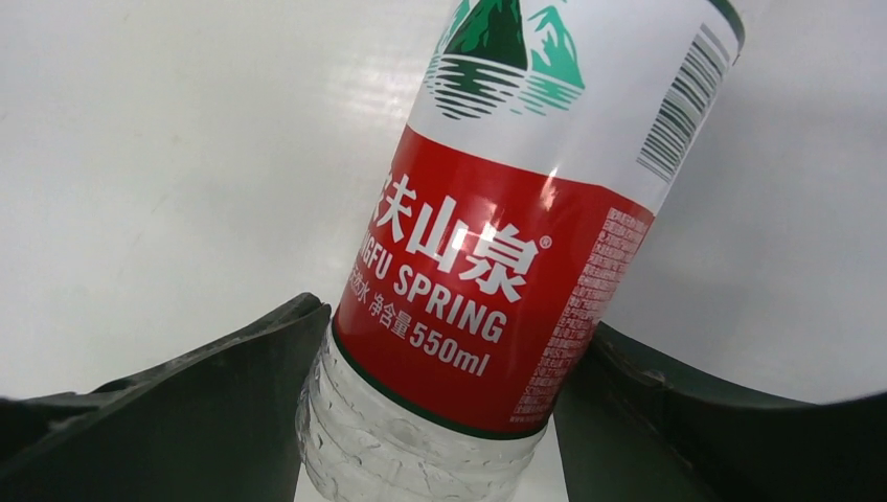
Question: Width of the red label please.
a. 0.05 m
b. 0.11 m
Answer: a. 0.05 m

